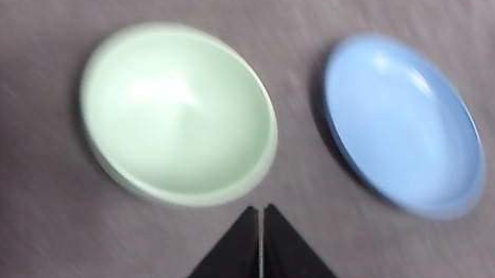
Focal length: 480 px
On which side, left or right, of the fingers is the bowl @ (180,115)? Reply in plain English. Should be left.
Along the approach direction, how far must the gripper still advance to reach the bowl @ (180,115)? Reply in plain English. 24 centimetres or so.
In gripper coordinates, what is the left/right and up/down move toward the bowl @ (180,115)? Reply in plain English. The gripper should go 6 centimetres left and 7 centimetres down.
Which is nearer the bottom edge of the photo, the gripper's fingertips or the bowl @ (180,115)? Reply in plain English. The gripper's fingertips are closer to the bottom edge than the bowl @ (180,115).
